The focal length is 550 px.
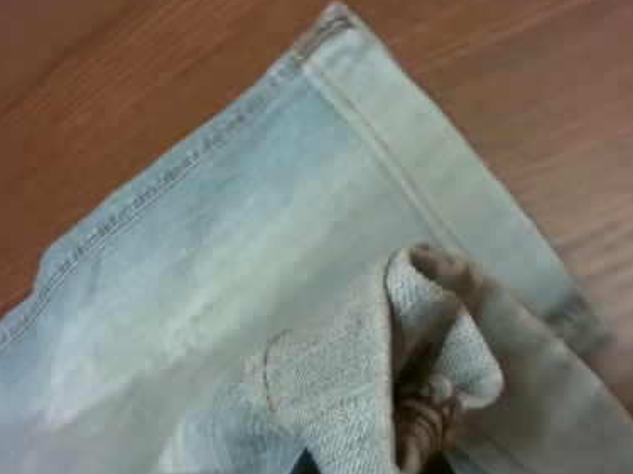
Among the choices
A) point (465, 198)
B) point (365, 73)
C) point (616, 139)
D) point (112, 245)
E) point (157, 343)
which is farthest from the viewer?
point (112, 245)

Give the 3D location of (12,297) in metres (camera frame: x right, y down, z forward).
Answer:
(-0.196, 0.040, 0.372)

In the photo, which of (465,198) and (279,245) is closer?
(465,198)

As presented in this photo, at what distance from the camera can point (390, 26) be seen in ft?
0.87

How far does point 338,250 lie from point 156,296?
4.48 inches

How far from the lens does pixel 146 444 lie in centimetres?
28.2

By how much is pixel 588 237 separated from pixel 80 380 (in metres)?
0.28

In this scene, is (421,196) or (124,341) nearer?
(421,196)

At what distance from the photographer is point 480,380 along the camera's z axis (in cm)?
8.7

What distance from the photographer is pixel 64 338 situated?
13.26 inches

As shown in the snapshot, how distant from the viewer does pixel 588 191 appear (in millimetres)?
200

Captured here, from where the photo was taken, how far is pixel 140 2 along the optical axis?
37.2 cm

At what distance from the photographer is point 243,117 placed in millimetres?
302

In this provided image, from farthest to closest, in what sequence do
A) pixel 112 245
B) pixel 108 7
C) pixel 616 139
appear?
pixel 108 7 → pixel 112 245 → pixel 616 139

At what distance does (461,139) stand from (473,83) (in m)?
0.03

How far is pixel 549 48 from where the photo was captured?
22.1 centimetres

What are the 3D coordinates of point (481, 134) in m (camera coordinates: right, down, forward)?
(0.070, -0.044, 0.228)

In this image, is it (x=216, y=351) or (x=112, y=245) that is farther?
(x=112, y=245)

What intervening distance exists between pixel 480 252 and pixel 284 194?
0.10 m

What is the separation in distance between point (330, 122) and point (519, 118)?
0.302 ft

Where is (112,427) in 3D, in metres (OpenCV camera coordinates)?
(-0.108, 0.102, 0.299)

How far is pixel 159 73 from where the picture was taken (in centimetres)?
34.7

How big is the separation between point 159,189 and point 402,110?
151 millimetres
